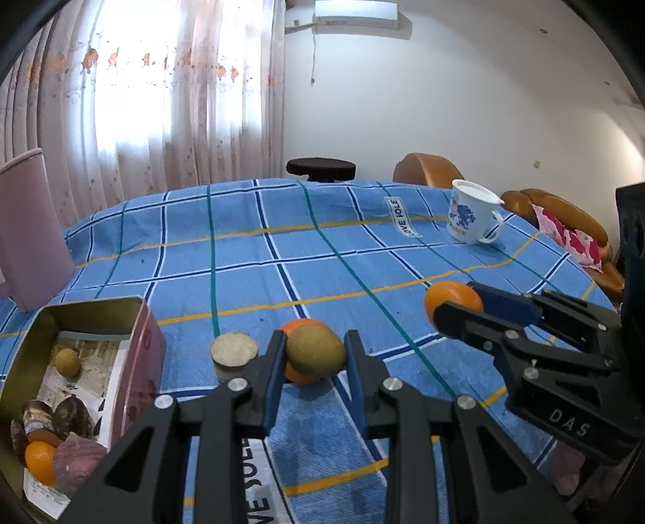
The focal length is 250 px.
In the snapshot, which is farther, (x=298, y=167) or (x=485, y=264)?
(x=298, y=167)

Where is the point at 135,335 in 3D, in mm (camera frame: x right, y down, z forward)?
(-119, 40, 128)

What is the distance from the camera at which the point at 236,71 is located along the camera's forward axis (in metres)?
1.250

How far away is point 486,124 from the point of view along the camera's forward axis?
1.710m

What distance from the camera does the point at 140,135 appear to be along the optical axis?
0.790 m

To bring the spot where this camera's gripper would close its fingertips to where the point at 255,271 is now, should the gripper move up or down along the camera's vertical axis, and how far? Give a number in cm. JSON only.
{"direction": "up", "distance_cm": 4.0}

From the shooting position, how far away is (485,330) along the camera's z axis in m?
0.097

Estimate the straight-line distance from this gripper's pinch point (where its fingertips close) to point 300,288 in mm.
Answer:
123

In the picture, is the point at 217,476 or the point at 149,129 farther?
the point at 149,129

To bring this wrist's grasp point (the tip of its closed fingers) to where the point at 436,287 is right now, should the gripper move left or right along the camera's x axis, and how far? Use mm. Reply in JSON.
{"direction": "right", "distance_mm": 73}

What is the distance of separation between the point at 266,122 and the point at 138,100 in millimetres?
1299

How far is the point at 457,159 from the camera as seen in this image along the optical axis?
200.2 cm

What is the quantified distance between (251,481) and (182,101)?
4.791 feet

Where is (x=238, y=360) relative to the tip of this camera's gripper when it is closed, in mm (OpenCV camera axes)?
(-48, 19, 14)

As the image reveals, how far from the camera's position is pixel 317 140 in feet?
7.236

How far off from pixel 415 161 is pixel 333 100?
4.159ft

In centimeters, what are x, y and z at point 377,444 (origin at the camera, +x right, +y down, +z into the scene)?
(3.9, 10.5, 12.4)

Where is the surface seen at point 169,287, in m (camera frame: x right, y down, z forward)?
(-0.161, 0.013, 0.238)

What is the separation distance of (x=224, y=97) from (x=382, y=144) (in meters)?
1.532

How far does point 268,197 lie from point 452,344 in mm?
319

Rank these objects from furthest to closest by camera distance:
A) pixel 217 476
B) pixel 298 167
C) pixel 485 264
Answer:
pixel 298 167
pixel 485 264
pixel 217 476

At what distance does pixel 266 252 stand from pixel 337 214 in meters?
0.138

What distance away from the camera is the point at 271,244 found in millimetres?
325

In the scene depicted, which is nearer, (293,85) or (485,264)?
(485,264)

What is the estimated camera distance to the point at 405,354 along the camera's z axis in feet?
0.613

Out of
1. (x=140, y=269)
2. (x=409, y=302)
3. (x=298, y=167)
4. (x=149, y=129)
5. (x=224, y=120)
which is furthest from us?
(x=298, y=167)

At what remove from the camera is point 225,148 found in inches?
57.09
